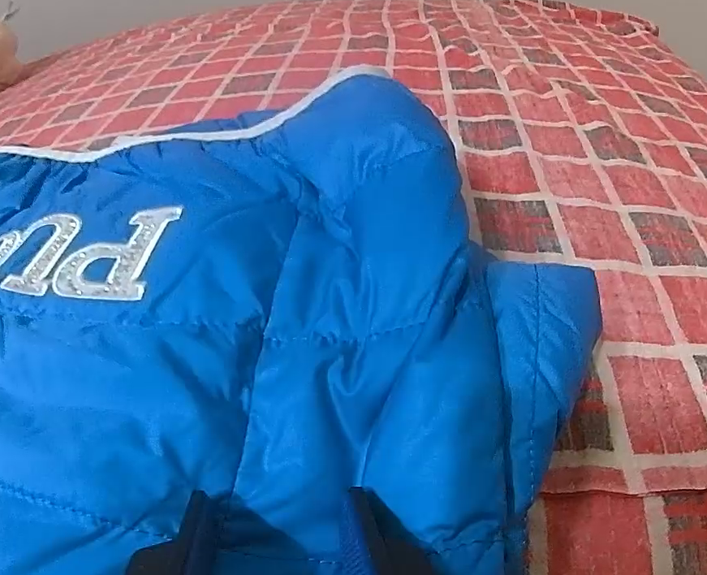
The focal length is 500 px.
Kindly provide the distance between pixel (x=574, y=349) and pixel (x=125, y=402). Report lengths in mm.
135 millimetres

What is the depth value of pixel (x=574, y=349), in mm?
148 millimetres

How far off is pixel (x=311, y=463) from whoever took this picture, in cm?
11.8 centimetres

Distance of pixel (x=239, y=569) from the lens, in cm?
10.1 centimetres

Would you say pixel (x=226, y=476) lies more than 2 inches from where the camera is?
yes

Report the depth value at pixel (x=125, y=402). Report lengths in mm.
123 millimetres

